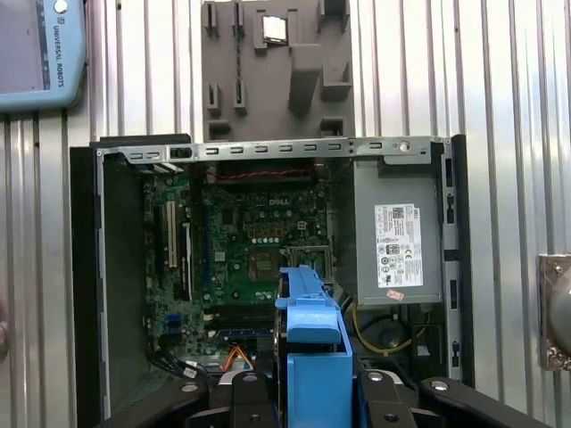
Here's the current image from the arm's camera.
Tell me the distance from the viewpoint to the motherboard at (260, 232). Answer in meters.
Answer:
0.471 meters
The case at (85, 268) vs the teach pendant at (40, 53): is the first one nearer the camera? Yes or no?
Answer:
Yes
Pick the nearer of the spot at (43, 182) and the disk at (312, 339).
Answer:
The disk at (312, 339)
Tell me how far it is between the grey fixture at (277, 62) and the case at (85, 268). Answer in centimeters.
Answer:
35.5 centimeters
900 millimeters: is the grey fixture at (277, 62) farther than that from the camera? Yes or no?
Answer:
No
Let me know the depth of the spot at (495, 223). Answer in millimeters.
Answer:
496 millimeters
